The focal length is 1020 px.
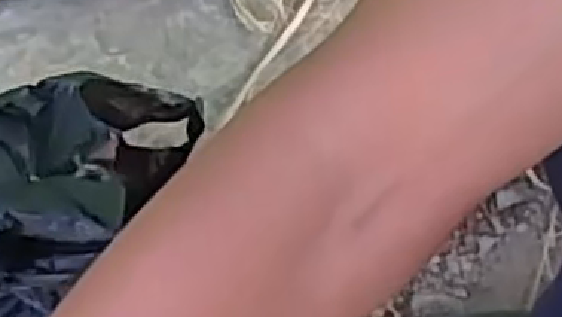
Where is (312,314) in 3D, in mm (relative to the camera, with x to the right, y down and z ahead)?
(10, 47, 304)

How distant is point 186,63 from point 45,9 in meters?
0.129

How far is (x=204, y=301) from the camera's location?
0.956 feet

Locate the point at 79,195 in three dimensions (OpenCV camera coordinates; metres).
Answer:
(-0.115, 0.021, 0.577)

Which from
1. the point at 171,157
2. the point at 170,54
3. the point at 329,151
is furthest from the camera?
the point at 170,54

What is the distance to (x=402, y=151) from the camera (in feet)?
0.895

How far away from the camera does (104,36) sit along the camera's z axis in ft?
2.667

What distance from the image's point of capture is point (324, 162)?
0.918 ft

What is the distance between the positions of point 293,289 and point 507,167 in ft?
0.231

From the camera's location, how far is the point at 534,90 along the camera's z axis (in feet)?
0.831

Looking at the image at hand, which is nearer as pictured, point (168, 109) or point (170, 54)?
point (168, 109)

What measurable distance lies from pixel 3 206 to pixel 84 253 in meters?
0.051

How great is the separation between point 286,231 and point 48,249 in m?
0.306

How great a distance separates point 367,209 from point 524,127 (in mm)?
49

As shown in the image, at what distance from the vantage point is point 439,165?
27.6 centimetres

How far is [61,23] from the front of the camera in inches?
32.07

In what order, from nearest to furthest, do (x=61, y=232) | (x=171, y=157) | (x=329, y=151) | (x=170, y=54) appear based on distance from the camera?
(x=329, y=151) < (x=61, y=232) < (x=171, y=157) < (x=170, y=54)

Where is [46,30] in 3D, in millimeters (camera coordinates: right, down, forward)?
(-189, -103, 812)

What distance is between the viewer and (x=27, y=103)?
0.632 m

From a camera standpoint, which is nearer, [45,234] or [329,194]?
[329,194]

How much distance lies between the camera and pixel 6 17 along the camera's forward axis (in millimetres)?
814

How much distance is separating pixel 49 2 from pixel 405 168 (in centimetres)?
59.8
